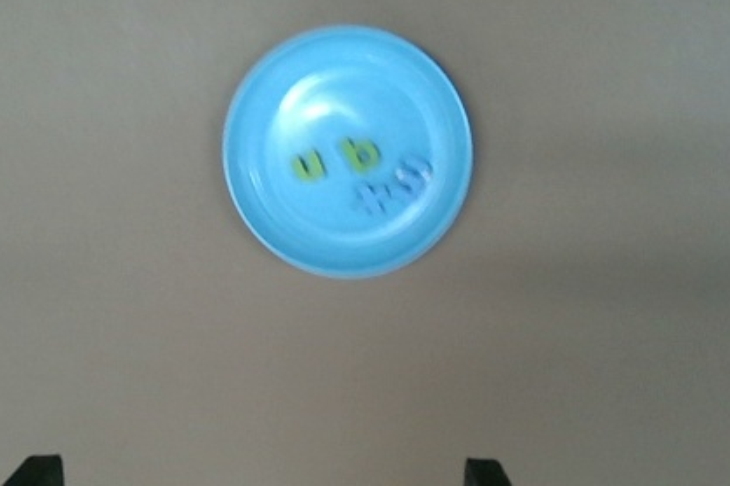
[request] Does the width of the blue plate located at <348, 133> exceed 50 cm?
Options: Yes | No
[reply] No
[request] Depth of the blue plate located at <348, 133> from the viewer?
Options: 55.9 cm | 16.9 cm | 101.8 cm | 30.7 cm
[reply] 55.9 cm
